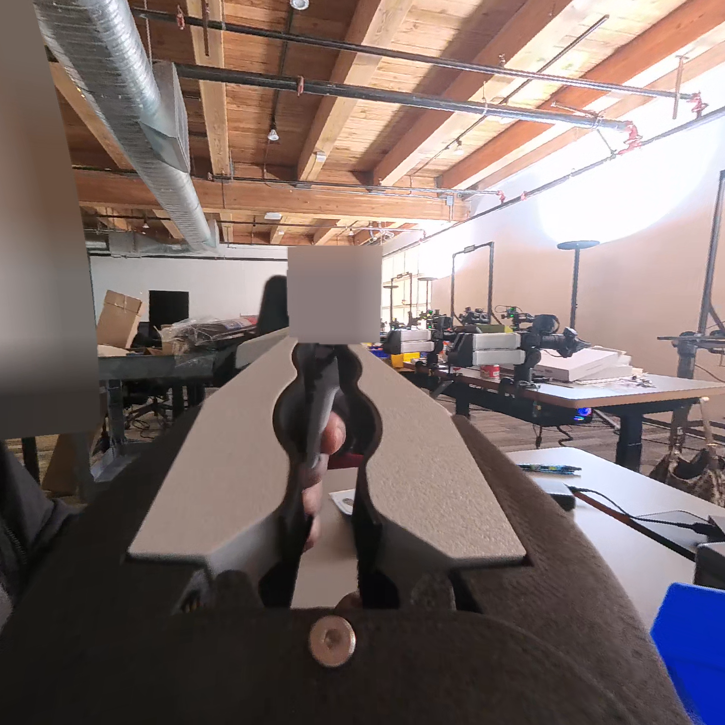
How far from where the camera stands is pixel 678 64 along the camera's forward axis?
353.7cm

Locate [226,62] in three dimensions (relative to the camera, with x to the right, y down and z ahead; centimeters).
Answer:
(-126.1, -272.1, 355.3)

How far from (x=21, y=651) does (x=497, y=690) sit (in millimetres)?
61

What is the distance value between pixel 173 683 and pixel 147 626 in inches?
0.43

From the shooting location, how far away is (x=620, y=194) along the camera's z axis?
4352 mm

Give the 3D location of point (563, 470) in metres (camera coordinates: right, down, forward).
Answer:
(0.356, 0.198, 0.727)

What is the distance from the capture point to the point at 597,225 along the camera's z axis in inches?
180.72

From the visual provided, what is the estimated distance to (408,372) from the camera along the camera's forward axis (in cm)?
254.3

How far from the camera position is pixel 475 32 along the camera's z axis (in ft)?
11.173

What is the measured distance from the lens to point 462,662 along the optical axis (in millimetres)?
49

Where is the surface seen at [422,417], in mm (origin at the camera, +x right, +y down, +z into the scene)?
(14, 14, 96)

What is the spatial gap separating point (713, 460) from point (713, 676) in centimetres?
166.4

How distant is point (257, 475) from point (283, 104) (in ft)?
17.014

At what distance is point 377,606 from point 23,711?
0.371 metres

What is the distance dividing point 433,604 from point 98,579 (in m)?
0.051

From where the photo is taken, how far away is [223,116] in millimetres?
3995

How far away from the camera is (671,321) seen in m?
3.921

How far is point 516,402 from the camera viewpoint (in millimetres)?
1544
